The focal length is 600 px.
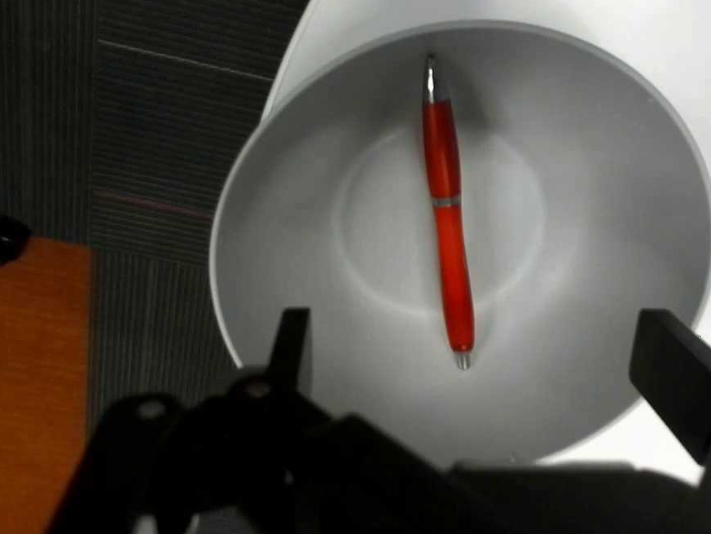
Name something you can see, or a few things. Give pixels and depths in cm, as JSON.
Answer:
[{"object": "grey bowl", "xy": [606, 172], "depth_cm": 23.2}, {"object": "red marker", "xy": [453, 249], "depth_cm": 24.6}]

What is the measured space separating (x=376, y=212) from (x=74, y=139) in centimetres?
85.8

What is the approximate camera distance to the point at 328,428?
0.315 feet

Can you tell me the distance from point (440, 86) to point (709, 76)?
0.358 ft

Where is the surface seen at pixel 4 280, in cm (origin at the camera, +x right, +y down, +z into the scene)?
(-62.9, 2.5, 107.4)

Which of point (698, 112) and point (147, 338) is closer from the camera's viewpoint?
point (698, 112)

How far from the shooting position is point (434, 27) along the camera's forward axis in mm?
167

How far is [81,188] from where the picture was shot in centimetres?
99.5

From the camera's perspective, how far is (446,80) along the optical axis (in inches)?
8.81

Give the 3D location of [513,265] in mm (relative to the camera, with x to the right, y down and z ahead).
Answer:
(71, -1, 269)

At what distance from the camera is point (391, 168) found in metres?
0.251

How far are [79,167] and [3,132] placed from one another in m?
0.125

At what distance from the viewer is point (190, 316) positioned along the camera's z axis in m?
1.093

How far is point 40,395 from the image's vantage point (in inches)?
46.62

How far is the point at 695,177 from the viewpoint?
191 millimetres

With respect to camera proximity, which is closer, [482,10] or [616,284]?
[482,10]

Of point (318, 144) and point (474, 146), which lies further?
point (474, 146)

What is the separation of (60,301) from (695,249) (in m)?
1.100
